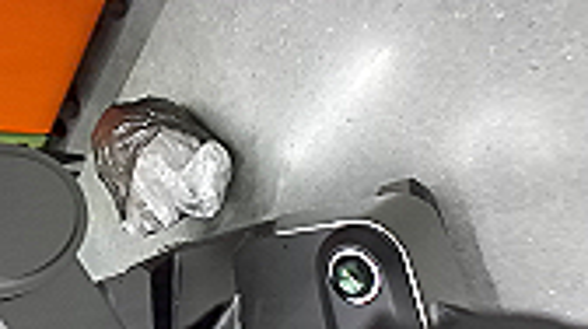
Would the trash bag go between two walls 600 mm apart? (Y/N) Y
